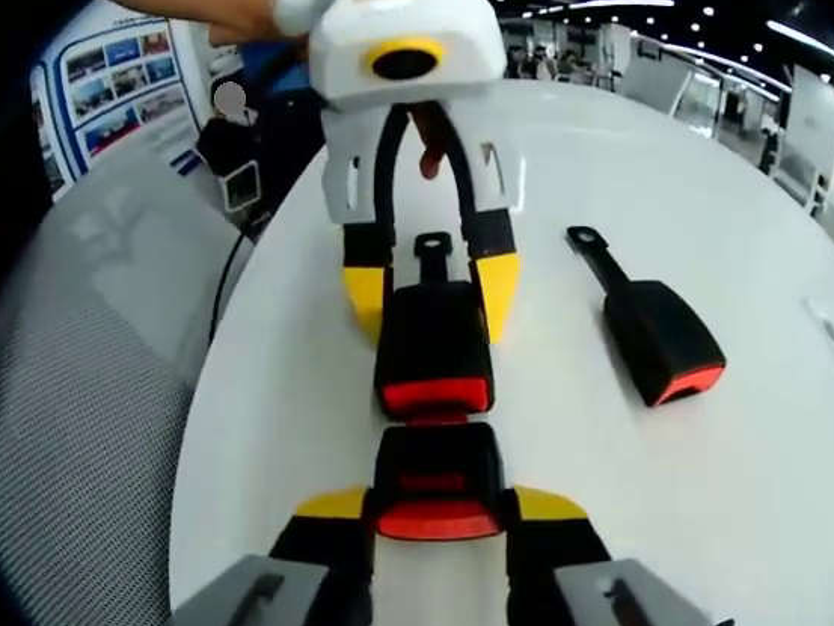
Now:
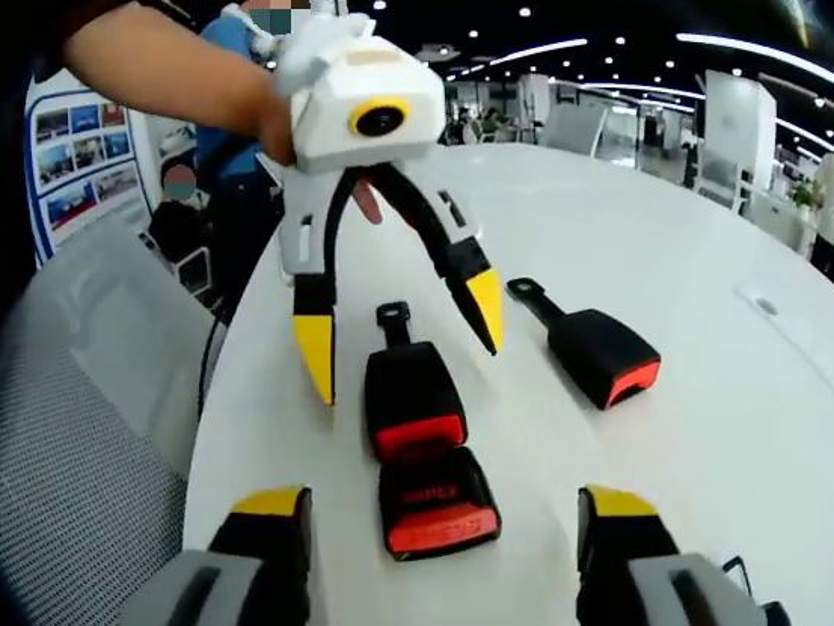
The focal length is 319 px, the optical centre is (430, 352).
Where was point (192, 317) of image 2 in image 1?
[218, 234]
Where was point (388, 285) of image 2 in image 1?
[435, 212]
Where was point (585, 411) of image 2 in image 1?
[631, 401]
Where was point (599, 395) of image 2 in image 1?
[649, 389]
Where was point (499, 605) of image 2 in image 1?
[482, 606]
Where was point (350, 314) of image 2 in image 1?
hidden
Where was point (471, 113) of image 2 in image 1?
[547, 52]
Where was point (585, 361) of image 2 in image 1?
[643, 343]
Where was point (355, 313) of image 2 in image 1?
hidden
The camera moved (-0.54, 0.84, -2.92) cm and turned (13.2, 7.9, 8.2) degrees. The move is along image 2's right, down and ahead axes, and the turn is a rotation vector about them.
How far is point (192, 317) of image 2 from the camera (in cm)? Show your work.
Same point in image 1: (218, 234)
Lens distortion: too large to triangulate
Depth by eye ≈ 26.4 cm
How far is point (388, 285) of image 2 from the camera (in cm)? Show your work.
Same point in image 1: (435, 212)
Lens distortion: too large to triangulate
Depth by eye ≈ 30.9 cm
